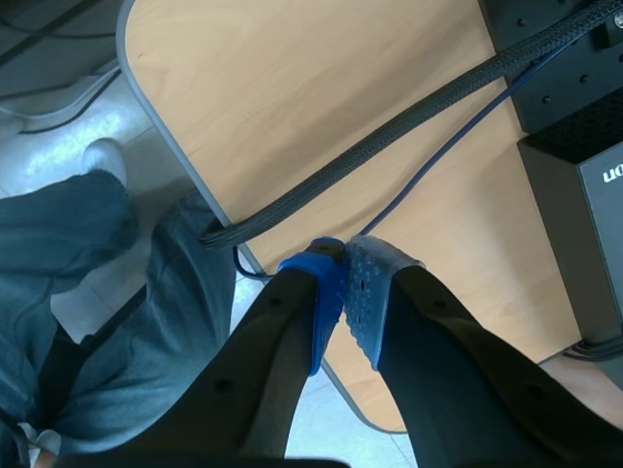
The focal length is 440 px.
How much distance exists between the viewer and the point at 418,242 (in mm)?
377

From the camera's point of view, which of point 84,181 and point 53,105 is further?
point 53,105

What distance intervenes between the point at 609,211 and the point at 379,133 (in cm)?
16.4

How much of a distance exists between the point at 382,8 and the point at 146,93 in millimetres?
178

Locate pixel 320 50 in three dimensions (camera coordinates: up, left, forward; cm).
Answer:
(13.1, -0.6, 31.2)

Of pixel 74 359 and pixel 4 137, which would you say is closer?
pixel 74 359

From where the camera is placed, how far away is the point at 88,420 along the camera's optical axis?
63.7 cm

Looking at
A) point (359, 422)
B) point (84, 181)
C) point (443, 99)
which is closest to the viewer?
point (443, 99)

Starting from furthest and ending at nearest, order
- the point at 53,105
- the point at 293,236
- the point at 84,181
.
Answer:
the point at 53,105 > the point at 84,181 > the point at 293,236

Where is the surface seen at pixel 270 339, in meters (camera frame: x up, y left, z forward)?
(-0.019, 0.007, 0.079)

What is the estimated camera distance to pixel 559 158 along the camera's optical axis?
299 millimetres

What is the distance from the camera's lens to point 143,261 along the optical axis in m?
1.11

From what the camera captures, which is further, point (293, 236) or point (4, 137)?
point (4, 137)

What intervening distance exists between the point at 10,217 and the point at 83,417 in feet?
1.06

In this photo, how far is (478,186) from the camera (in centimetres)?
36.2

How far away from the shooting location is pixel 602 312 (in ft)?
1.16

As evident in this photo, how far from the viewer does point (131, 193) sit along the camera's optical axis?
103.7cm

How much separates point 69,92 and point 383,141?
88.1 centimetres

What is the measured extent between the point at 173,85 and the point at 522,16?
0.25 meters

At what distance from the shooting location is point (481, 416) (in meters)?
0.07

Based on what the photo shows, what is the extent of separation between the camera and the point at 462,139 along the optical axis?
346 mm

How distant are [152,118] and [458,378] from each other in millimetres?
301

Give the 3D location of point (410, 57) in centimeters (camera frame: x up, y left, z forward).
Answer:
(12.9, -7.2, 31.9)
